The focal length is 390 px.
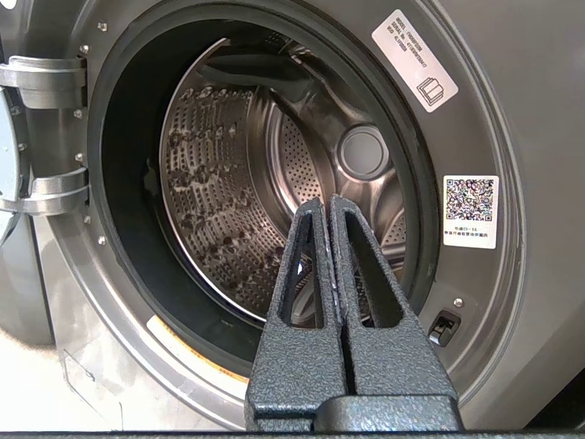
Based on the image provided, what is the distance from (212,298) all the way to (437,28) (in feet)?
1.52

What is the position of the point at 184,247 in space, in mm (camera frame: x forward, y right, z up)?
(590, -162, -42)

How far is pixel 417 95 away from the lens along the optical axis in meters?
0.29

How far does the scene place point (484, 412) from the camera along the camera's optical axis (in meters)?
0.32

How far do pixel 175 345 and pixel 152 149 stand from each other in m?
0.28

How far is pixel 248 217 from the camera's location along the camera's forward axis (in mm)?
612

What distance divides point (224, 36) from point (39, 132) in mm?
245

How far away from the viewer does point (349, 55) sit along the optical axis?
0.33m

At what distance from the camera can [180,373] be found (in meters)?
0.54

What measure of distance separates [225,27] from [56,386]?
2.575 feet

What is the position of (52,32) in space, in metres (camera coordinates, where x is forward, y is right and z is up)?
(0.417, -0.258, 0.201)

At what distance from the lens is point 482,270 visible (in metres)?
0.30

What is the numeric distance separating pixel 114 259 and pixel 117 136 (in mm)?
181

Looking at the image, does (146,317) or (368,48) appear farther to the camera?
(146,317)

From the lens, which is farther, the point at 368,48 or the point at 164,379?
the point at 164,379

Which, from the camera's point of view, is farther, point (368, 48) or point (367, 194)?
point (367, 194)

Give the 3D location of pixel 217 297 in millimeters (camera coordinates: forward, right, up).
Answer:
(589, -113, -117)

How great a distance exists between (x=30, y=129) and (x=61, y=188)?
85 millimetres

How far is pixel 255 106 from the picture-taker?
1.817ft

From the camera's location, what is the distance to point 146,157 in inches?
21.39

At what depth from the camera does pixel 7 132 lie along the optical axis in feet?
1.42
